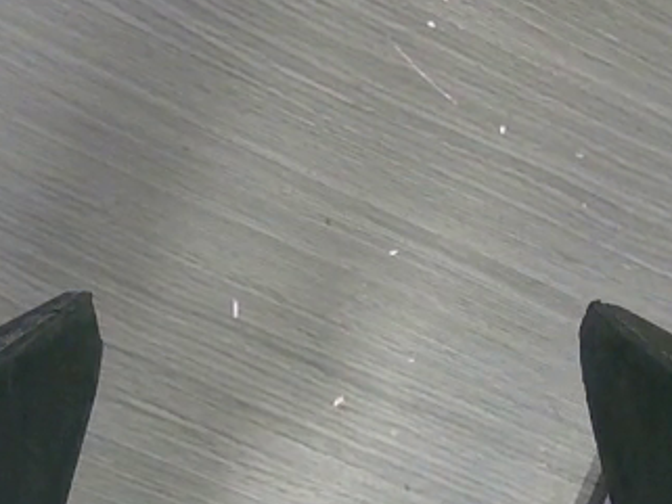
Next: point (59, 304) or point (158, 19), which is closer to the camera? Answer: point (59, 304)
Figure out whether point (469, 147) or point (643, 471) is nearer the camera. Answer: point (643, 471)
In this photo, does point (208, 302) lie less than 20 cm from the point the shot was taken from? Answer: No
What's the z-distance of point (141, 272) from the camera, in centimetres? Answer: 33.2
i need the depth for point (141, 352)
Give it in centimetres. Answer: 33.0
